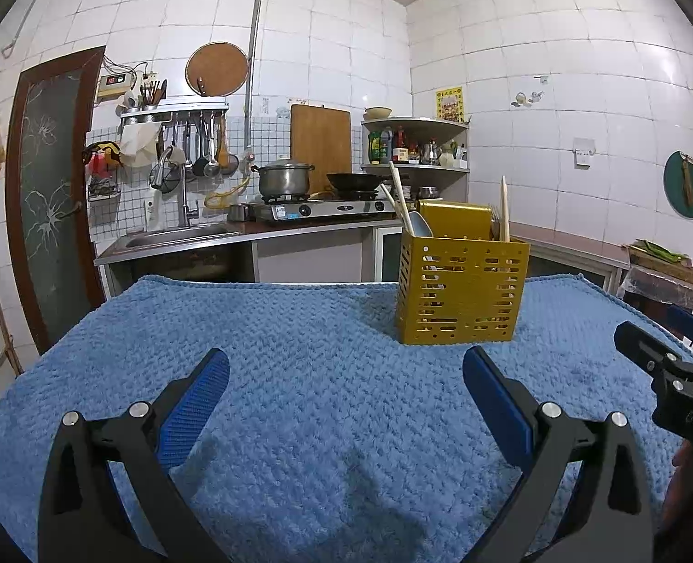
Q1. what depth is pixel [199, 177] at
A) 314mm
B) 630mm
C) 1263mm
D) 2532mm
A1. C) 1263mm

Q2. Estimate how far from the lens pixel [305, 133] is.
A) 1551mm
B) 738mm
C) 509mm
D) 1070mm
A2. A) 1551mm

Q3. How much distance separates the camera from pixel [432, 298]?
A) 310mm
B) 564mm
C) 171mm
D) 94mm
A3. A) 310mm

